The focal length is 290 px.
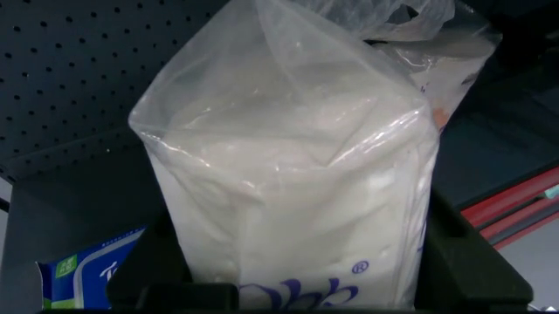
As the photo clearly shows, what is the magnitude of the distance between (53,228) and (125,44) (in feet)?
0.85

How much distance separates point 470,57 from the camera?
363mm

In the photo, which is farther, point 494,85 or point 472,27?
point 494,85

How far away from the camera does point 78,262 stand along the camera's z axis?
1.024ft

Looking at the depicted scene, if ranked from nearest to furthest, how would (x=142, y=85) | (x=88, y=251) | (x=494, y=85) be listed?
(x=88, y=251) → (x=142, y=85) → (x=494, y=85)

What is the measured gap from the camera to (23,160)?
41.3cm

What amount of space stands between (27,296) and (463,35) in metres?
0.61

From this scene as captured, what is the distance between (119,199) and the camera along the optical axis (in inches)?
16.14

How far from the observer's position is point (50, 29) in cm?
31.8

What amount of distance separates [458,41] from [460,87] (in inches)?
2.55

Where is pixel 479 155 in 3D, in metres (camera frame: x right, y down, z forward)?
(0.324, -0.011, 0.473)

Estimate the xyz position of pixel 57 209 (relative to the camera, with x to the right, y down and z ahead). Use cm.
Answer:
(-31.1, 6.6, 40.1)

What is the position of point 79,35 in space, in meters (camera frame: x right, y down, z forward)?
(-0.234, -0.148, 0.333)

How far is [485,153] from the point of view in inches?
18.74

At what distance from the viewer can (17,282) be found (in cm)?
34.2

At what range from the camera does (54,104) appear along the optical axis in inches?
14.83

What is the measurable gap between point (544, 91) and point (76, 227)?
0.84 metres

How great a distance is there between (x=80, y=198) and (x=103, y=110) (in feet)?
0.43

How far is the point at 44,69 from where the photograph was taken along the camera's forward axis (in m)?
0.34

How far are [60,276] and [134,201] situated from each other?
0.12 meters

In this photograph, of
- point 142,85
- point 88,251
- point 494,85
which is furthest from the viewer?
point 494,85

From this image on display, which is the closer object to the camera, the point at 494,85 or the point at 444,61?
the point at 444,61
